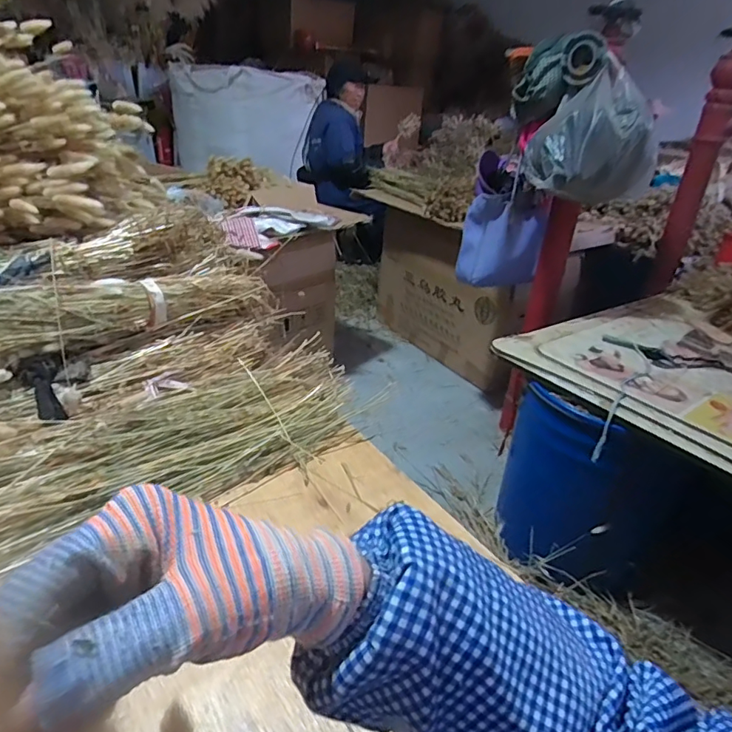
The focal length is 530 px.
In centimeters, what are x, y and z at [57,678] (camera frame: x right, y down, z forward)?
(-9.3, 9.4, 15.9)

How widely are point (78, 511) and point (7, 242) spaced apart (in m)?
0.50

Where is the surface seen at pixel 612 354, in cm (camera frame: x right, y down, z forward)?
(54.5, -2.5, 116.4)

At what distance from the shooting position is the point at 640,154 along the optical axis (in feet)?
3.94

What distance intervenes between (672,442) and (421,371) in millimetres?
1181

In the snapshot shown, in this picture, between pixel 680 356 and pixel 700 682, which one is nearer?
pixel 700 682

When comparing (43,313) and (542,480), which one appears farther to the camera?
(542,480)

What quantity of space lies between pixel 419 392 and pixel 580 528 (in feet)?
2.79

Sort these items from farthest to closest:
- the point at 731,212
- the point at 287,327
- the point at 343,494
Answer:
the point at 731,212 > the point at 287,327 > the point at 343,494

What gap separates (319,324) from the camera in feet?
6.12

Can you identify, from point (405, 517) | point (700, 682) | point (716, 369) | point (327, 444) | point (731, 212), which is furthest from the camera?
point (731, 212)

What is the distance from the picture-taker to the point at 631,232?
2.04 meters

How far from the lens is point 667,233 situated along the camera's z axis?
1985 millimetres

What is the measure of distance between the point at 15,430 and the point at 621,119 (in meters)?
1.29

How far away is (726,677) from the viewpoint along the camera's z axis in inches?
41.42

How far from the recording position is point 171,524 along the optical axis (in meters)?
0.20

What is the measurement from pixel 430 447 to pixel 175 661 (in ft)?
4.92

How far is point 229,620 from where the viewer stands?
0.18 m

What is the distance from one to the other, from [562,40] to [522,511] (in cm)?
111.6

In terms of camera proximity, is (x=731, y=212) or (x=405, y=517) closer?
(x=405, y=517)

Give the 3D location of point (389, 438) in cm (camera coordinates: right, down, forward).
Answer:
(7.3, 22.9, 165.7)

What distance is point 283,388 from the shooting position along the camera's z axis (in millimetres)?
789

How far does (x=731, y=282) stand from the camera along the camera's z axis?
1.43m
